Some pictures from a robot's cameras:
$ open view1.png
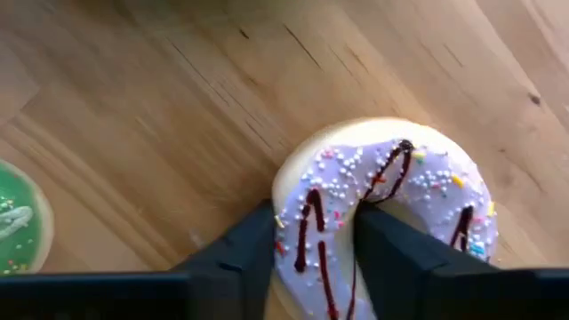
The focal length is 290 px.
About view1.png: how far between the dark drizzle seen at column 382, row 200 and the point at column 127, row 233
0.090 m.

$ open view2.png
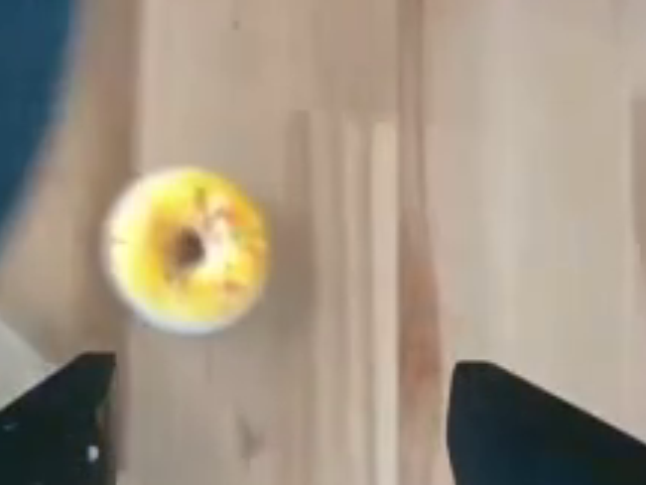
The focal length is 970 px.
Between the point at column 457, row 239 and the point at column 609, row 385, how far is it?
0.079 m.

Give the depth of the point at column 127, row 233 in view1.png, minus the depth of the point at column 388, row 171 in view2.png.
-0.235 m.

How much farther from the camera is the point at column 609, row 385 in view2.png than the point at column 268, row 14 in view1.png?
0.262 m.

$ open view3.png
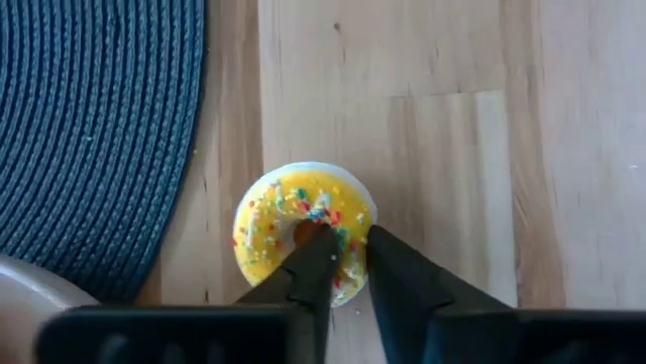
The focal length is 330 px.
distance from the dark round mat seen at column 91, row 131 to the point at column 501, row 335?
0.159 m.

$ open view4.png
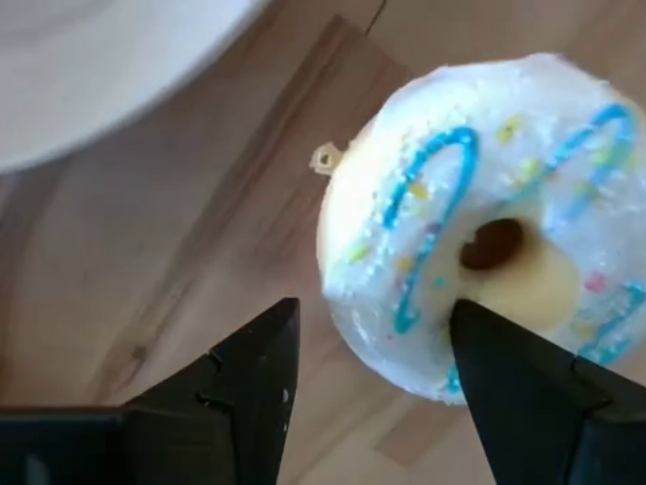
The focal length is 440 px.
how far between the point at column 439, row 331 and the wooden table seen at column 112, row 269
0.092 m.

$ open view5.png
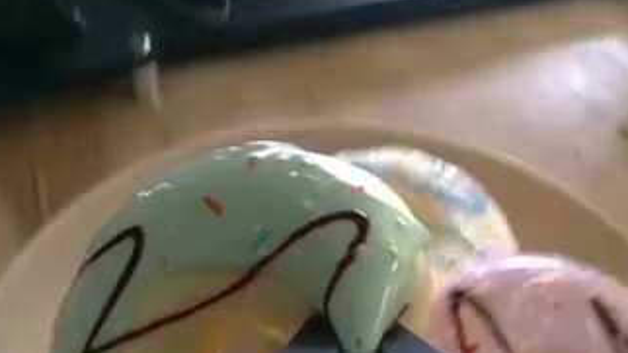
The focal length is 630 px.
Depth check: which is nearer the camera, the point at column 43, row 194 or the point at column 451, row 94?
The point at column 43, row 194.

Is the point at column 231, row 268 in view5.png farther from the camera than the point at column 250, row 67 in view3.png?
No.

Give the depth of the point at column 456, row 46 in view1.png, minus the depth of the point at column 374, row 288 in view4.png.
0.022 m.

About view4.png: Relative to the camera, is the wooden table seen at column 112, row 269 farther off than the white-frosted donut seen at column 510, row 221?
Yes.

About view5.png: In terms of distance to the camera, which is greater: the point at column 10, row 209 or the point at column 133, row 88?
The point at column 133, row 88.

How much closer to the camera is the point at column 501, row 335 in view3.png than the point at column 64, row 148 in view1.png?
0.053 m.

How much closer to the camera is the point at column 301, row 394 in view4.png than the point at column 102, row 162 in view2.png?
0.152 m.

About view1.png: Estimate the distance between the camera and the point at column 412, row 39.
0.110 m.

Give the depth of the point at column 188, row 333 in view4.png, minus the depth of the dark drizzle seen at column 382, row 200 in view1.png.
0.043 m.

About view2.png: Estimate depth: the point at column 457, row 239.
0.345 m.

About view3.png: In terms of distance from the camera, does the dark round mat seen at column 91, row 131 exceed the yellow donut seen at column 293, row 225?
Yes.

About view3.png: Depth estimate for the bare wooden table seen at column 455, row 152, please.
0.120 m.

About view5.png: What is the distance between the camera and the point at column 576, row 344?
0.134 m.

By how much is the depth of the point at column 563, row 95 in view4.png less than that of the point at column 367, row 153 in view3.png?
0.046 m.

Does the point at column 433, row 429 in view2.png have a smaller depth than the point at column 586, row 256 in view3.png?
No.

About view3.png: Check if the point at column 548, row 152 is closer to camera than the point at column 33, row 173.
Yes.

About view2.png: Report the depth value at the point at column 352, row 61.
0.337 m.

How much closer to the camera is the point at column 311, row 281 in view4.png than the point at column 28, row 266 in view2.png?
0.155 m.

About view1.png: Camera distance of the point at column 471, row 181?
0.090 m.

